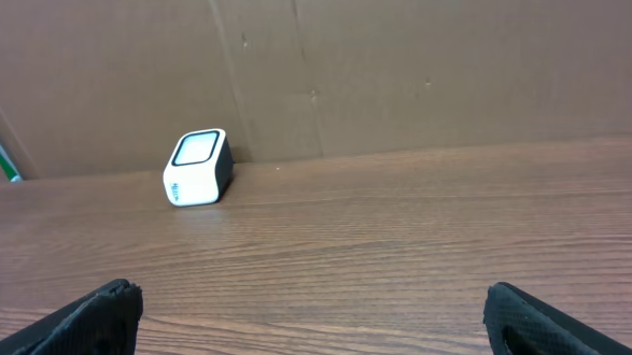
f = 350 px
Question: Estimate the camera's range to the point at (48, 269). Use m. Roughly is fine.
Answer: The point at (48, 269) sits about 0.48 metres away.

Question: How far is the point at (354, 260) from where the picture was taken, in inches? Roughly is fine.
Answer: Roughly 15 inches from the viewpoint.

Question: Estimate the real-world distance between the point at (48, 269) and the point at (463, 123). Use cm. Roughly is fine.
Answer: That's roughly 65 centimetres.

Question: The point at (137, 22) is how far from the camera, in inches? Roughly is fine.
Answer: It's roughly 25 inches from the lens.

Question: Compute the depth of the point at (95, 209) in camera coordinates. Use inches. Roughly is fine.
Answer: 25 inches.

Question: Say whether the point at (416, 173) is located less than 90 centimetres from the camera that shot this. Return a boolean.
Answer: True

